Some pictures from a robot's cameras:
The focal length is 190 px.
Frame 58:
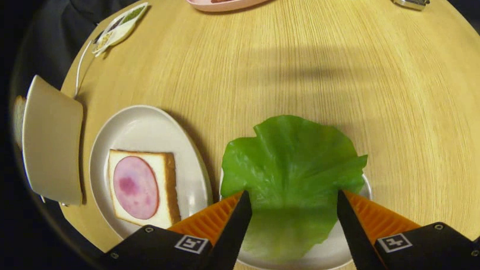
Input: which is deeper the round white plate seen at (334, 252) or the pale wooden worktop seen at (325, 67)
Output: pale wooden worktop
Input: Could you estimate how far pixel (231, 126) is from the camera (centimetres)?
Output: 20.7
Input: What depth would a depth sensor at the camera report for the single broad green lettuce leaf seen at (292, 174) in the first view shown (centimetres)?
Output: 13.8
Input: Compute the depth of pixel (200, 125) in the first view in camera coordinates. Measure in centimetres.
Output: 21.9
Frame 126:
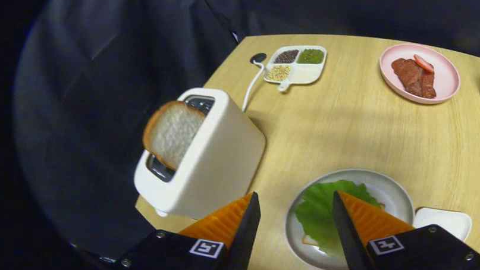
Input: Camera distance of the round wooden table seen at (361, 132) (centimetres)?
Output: 31.0
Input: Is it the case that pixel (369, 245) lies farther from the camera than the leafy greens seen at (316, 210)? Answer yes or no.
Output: no
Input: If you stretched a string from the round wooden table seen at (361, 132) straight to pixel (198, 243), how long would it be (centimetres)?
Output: 34.4
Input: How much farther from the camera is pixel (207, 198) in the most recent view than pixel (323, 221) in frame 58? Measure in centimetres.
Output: 14.4
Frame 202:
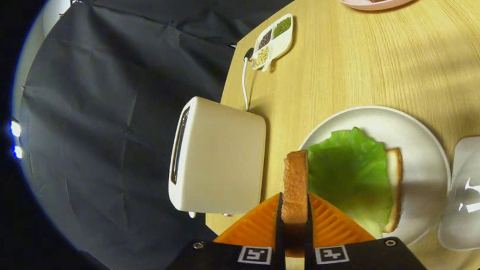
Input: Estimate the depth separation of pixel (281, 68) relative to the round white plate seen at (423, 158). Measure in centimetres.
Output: 28.3
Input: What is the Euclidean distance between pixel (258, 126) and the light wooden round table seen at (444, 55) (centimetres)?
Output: 32.9
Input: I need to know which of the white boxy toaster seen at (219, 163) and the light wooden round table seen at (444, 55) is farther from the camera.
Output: white boxy toaster
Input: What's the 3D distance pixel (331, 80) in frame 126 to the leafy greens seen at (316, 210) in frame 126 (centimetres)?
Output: 33.6
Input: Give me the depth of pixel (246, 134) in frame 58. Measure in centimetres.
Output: 20.0
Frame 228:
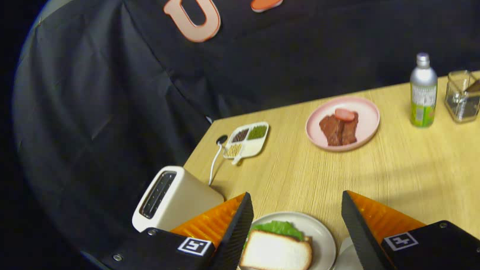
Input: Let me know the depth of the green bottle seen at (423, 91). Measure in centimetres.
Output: 23.7
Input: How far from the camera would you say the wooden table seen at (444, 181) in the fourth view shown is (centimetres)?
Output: 19.3
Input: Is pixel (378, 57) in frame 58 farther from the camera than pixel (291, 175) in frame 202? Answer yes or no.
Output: yes
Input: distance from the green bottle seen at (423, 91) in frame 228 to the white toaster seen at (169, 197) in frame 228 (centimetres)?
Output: 56.0
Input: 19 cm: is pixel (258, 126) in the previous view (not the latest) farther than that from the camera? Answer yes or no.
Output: yes
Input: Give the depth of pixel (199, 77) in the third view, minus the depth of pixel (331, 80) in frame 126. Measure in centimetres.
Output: 61.9
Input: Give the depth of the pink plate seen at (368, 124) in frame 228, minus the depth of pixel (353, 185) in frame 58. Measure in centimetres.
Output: 28.1
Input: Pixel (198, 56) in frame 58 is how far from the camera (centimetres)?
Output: 25.3
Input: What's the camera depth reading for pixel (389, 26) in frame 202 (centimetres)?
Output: 17.8
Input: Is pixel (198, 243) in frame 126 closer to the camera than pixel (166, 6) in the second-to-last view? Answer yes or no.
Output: yes
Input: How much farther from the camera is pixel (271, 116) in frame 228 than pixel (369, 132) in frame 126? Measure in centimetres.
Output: 41.5
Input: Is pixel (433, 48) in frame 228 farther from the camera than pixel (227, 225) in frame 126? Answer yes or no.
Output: yes
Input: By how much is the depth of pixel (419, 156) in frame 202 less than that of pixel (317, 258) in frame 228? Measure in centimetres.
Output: 12.6
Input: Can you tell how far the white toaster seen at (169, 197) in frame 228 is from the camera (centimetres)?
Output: 36.8
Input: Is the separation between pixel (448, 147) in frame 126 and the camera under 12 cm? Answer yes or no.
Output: no
